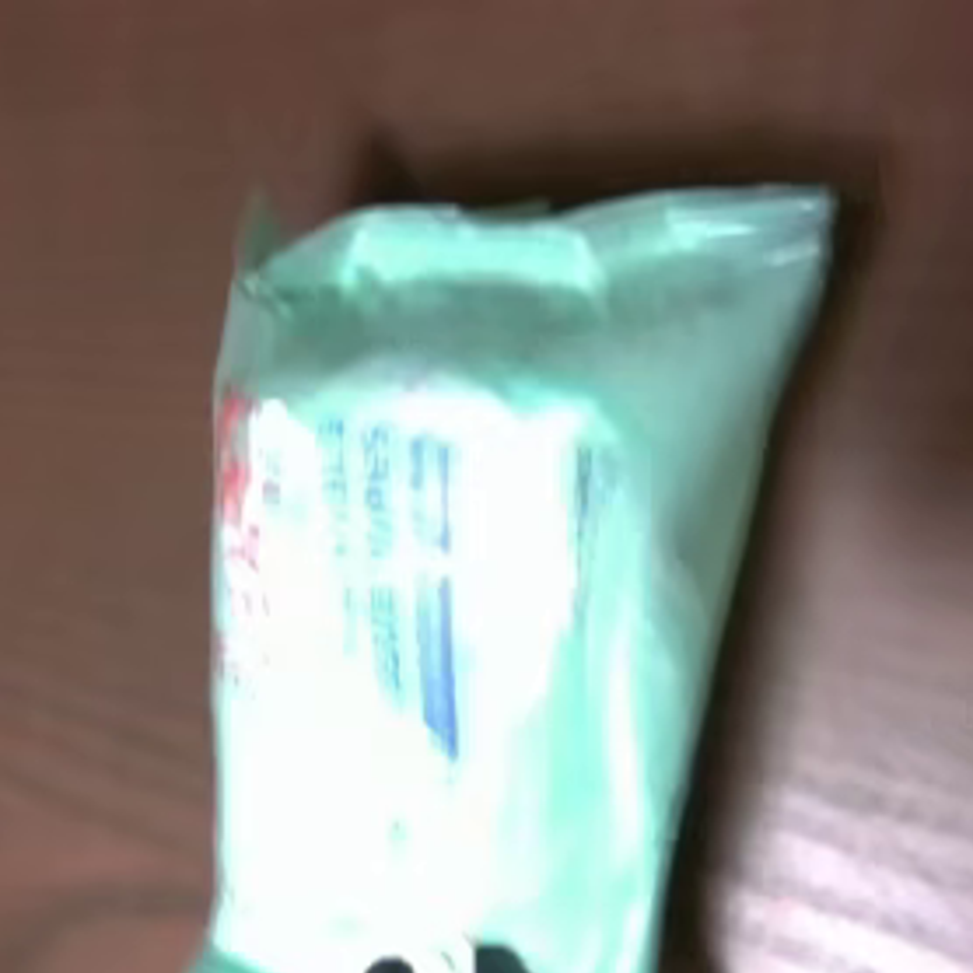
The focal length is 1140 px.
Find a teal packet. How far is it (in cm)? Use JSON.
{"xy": [502, 372], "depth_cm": 12.2}
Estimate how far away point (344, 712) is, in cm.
14.5
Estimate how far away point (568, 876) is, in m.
0.139
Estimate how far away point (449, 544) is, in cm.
12.8
